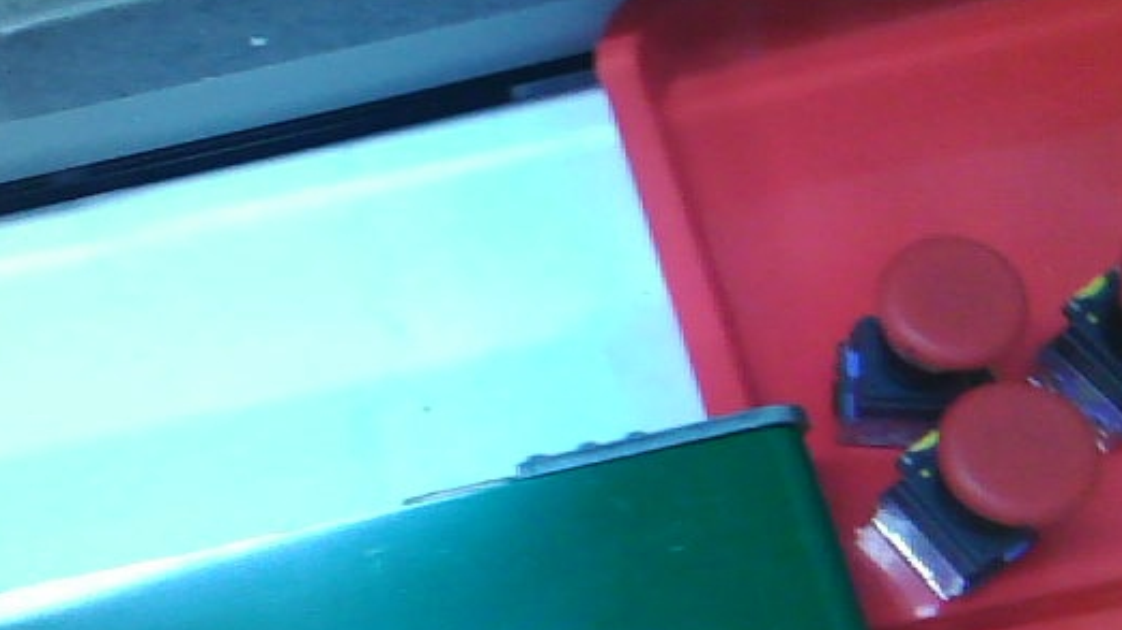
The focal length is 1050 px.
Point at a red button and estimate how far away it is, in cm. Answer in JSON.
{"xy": [1017, 450], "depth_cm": 25.9}
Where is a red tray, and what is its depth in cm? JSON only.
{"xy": [815, 119], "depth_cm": 38.5}
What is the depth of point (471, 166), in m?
0.398
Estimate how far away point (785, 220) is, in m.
0.374
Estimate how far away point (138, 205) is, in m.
0.411
